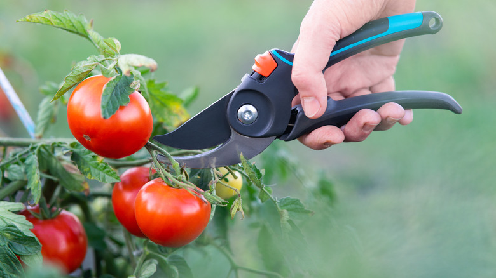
The picture puts the black handle at 367,102 at a depth of 0.502 m.
In the real scene, the shear blade at 226,152 and the unripe green tomato at 230,182 are separated by 0.048 m, point to point.
Weighing the surface at 330,232 against the pruning shears at 276,95 for camera distance, the nearer is the pruning shears at 276,95.
Relative to the camera, the red tomato at 111,128 sits at a depth of 0.409 m.
From the viewpoint of this photo, the shear blade at 226,152 is 0.463 m away.
Measured from the camera, the unripe green tomato at 230,182 is 0.505 m away.
The distance from the camera to the surface at 266,237 comes out to 0.558 m.
